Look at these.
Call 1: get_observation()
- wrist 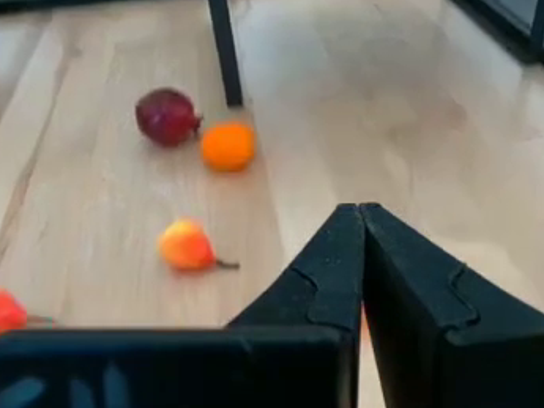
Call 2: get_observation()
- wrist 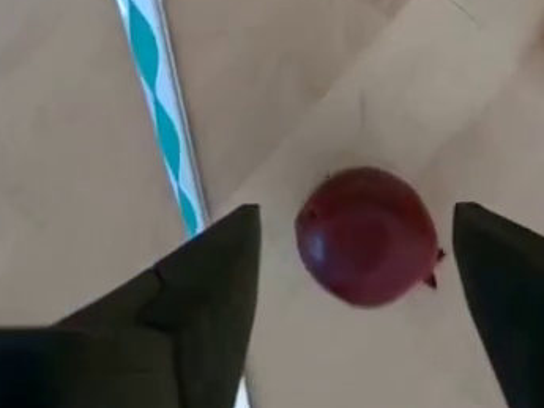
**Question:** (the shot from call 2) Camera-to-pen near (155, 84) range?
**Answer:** ~19.0 cm

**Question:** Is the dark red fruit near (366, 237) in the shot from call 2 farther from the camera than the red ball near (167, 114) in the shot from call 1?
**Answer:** nope

